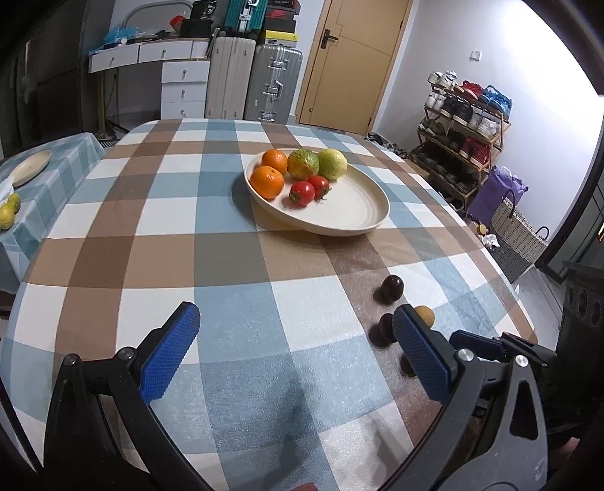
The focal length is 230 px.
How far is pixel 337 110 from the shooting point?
2200 mm

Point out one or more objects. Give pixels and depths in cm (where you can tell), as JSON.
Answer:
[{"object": "shoe rack", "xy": [464, 128], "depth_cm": 123.8}, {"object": "cream plate", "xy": [351, 212], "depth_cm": 30.5}, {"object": "loose fruits", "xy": [391, 289], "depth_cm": 20.0}, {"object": "woven basket", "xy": [517, 230]}]

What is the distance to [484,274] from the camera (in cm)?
28.2

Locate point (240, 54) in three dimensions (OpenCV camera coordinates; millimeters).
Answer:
(-380, -1246, 1204)

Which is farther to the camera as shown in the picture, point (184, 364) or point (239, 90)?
point (239, 90)

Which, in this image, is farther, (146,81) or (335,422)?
(146,81)

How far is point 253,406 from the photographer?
12.0 centimetres

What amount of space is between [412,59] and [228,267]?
2.725 meters

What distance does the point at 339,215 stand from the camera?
0.292 meters

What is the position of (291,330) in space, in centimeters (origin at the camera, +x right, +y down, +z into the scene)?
(-0.3, 7.3, 16.9)

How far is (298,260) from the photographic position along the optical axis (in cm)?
22.5

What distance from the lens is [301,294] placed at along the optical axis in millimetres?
196

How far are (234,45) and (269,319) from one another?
172.1cm

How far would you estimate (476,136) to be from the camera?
1108mm

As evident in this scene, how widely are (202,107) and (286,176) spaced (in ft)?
5.063

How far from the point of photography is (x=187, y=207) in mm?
245

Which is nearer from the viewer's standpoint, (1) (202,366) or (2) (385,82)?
(1) (202,366)

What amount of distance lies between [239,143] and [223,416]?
421 millimetres
